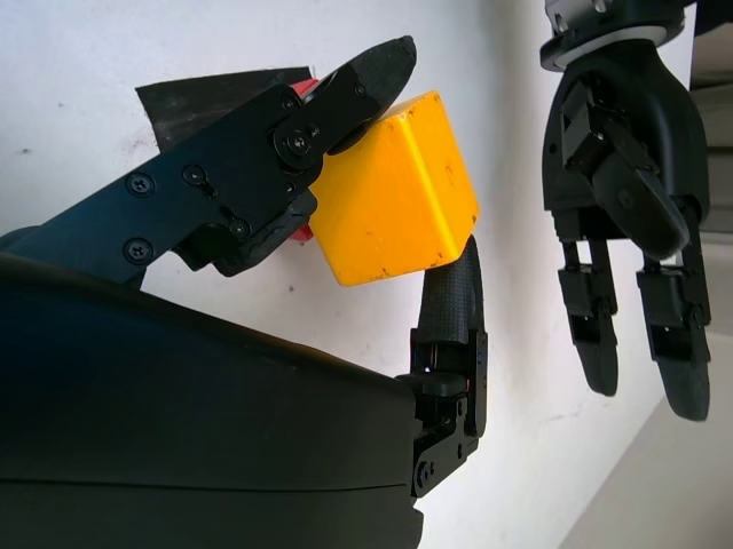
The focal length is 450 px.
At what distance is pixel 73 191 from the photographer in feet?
0.56

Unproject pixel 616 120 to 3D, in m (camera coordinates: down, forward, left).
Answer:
(-0.079, 0.228, -0.123)

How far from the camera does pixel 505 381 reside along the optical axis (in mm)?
419

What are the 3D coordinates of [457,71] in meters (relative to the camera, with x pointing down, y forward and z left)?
(-0.137, 0.300, -0.054)

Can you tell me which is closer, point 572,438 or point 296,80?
point 296,80

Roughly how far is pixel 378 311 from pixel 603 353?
0.15 metres

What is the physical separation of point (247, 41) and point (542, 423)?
46.3 centimetres

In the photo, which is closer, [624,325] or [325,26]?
[325,26]

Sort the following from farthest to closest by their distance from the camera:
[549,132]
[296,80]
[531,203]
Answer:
1. [531,203]
2. [549,132]
3. [296,80]

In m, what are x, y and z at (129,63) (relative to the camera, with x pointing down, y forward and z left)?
(-0.083, 0.175, 0.096)

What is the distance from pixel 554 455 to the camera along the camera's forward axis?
53.3 cm

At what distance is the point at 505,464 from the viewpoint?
17.77 inches

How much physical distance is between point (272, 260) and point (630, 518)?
0.78m

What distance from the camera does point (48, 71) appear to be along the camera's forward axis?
0.16m

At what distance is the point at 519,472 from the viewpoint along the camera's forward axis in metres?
0.48

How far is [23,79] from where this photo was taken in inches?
6.09

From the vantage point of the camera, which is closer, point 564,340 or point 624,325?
point 564,340

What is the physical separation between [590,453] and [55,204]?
66.8 cm

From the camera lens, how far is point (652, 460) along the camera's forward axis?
2.467 feet

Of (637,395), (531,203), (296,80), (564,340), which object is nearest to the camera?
(296,80)

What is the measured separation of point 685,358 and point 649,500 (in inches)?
26.47

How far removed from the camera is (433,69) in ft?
0.93

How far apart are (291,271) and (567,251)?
7.18 inches
